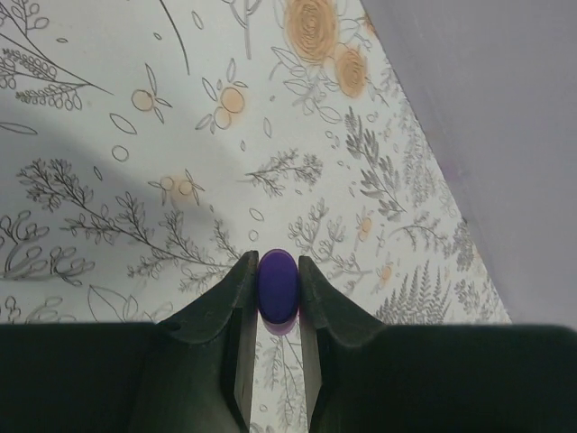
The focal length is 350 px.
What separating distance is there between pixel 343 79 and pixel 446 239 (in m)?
0.22

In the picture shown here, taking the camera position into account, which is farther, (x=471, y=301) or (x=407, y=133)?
(x=471, y=301)

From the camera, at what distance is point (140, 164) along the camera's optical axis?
0.473ft

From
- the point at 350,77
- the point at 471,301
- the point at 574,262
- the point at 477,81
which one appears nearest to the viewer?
the point at 350,77

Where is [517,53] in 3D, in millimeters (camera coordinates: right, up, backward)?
(139, 98, -206)

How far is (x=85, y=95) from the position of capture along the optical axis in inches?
4.98

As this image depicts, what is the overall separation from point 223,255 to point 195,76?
0.09 meters

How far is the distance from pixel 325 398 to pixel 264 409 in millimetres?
192

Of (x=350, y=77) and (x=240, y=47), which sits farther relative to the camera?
(x=350, y=77)

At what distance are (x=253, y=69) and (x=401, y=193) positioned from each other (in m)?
0.16

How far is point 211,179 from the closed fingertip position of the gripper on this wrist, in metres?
0.05

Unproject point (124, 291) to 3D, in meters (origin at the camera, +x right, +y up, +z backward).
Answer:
(-0.067, -0.031, -0.151)

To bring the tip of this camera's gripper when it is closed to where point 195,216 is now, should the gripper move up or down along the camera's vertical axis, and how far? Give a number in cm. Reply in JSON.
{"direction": "up", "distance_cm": 1.9}

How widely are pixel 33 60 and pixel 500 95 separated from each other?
0.26 meters

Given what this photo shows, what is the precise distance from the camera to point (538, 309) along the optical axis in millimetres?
537

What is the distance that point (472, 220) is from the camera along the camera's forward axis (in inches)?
15.11

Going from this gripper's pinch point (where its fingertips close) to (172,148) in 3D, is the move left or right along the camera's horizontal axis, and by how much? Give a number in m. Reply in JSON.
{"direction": "left", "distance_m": 0.045}

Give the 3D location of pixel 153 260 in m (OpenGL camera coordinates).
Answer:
(-0.057, -0.018, -0.157)

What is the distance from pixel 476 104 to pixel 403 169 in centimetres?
6.7

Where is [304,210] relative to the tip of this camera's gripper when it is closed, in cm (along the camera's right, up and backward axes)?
(1.5, 2.3, -6.3)

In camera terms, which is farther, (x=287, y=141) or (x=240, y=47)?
(x=287, y=141)

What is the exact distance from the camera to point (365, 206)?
0.25m

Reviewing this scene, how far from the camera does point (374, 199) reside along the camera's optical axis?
25.8 cm

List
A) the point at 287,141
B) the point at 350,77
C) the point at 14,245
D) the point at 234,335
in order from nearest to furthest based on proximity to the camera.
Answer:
the point at 234,335 → the point at 14,245 → the point at 287,141 → the point at 350,77

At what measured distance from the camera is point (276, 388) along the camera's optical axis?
231 millimetres

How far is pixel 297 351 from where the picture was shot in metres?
0.24

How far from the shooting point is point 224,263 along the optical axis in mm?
183
